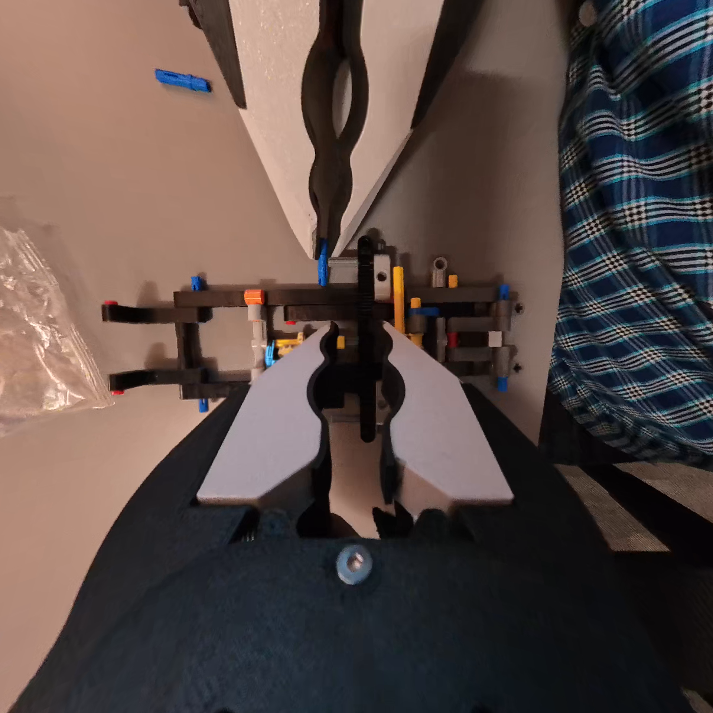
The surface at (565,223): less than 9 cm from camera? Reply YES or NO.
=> NO.
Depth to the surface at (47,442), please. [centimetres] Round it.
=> 17 cm.
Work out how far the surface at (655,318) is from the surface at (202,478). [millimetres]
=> 207 mm.
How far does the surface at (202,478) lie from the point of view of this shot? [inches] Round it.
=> 3 in.
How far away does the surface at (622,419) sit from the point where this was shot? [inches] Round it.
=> 10 in.
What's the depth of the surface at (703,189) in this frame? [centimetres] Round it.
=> 11 cm.
